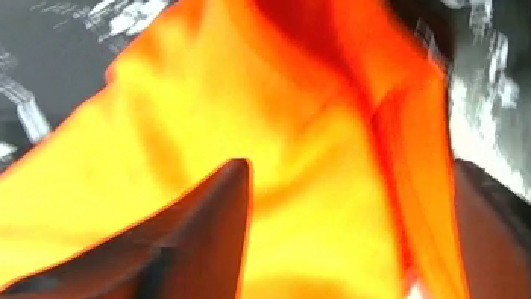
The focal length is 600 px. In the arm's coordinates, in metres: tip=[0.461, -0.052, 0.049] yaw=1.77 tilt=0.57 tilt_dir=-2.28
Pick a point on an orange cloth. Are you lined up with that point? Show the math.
Orange cloth: pixel (284, 66)
Spot straight below the gripper: (383, 128)
Offset right in the picture: about -0.027 m
Offset up in the picture: about 0.018 m
Picture right, in the arm's axes = (cos(yaw), sin(yaw)) = (cos(1.77), sin(1.77)) = (-0.198, 0.980)
Picture up, in the arm's axes = (-sin(yaw), cos(yaw)) = (-0.980, -0.198)
Move = offset right * picture right + offset up * picture up = -0.027 * (-0.198, 0.980) + 0.018 * (-0.980, -0.198) = (-0.012, -0.030) m
Goal = tip + move = (0.461, -0.052) + (-0.012, -0.030) = (0.449, -0.082) m
Distance to move = sqrt((-0.012)^2 + (-0.030)^2) = 0.032 m
Lined up (within 0.02 m)? 0.032 >= 0.02, so no
